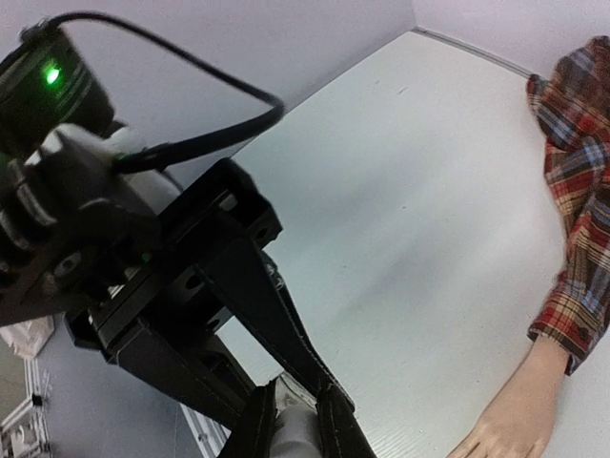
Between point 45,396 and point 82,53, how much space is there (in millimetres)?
715

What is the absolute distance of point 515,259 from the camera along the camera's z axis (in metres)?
0.347

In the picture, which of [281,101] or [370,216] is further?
[281,101]

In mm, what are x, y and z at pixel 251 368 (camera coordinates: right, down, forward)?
(-63, 187, 412)

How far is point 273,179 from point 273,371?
12.54 inches

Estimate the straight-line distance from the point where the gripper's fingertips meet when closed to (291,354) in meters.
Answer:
0.016

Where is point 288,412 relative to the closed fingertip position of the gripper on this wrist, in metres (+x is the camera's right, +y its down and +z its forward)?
(-0.005, 0.004, -0.005)

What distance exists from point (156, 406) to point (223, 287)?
45.1cm

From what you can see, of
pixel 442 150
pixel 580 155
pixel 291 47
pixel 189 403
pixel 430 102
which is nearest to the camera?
pixel 189 403

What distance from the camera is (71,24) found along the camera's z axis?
0.354 m

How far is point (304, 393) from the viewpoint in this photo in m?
0.102

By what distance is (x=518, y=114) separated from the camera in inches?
17.29

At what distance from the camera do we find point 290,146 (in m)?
0.594

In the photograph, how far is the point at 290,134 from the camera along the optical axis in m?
0.612

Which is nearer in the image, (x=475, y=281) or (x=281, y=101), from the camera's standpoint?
(x=475, y=281)

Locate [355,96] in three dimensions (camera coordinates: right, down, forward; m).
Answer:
(0.113, -0.258, 0.598)

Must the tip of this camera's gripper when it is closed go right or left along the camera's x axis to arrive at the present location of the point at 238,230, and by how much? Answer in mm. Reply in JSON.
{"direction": "left", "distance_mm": 23}

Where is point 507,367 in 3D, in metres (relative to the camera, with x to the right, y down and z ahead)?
(0.234, 0.154, 0.293)

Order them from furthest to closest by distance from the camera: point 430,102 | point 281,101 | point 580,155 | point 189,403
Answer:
point 281,101 > point 430,102 > point 580,155 > point 189,403

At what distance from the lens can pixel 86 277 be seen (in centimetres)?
6.9

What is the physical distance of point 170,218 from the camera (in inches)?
4.71

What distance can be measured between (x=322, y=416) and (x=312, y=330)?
336 mm

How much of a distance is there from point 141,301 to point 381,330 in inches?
12.79

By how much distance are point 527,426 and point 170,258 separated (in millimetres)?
349

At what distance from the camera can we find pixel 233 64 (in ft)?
1.782

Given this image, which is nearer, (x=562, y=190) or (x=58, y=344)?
(x=562, y=190)

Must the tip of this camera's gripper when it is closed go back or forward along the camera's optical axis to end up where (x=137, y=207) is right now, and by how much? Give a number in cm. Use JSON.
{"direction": "back", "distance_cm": 2.0}
